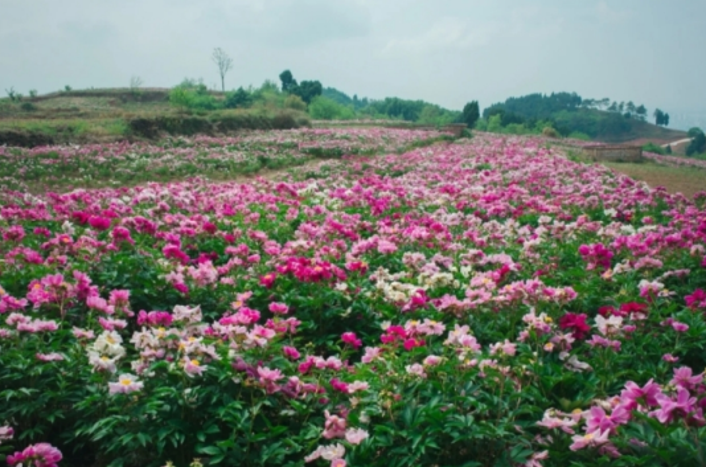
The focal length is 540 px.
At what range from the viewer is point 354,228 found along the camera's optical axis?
5915 millimetres

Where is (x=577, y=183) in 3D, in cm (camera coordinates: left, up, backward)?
(-386, 86, -931)

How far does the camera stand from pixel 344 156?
16.8m

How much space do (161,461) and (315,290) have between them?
1.75 metres

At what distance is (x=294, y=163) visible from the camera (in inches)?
650

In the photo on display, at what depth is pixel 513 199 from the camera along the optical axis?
7.86m

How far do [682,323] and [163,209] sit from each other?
4.76 m

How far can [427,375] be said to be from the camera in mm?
2511

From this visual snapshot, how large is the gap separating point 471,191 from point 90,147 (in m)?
11.9

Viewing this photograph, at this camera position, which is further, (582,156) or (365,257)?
(582,156)

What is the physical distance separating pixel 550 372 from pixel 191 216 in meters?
4.55

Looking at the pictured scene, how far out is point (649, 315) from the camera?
3265mm

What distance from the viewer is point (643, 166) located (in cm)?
1870

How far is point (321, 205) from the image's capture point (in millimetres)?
7553

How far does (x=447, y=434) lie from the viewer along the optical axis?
2215 millimetres

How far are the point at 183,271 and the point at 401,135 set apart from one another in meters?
23.1

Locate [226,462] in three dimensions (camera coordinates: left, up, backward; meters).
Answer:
(0.56, -1.01, -2.34)

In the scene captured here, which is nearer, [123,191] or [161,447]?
[161,447]

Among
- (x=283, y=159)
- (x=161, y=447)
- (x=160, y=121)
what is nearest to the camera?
(x=161, y=447)

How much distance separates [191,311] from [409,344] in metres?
1.15

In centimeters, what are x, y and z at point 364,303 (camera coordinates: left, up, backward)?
(-8, -51, -387)

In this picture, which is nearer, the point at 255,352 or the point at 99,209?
the point at 255,352

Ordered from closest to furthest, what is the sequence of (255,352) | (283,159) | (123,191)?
(255,352)
(123,191)
(283,159)
